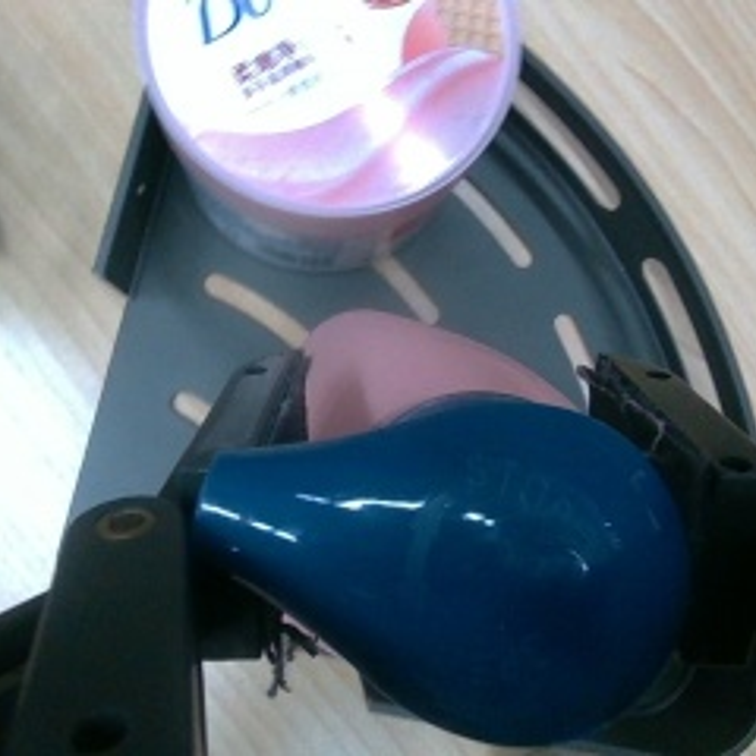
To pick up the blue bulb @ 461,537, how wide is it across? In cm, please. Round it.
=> Approximately 4 centimetres.
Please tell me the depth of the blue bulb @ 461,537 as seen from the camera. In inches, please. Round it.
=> About 3 inches from the camera.
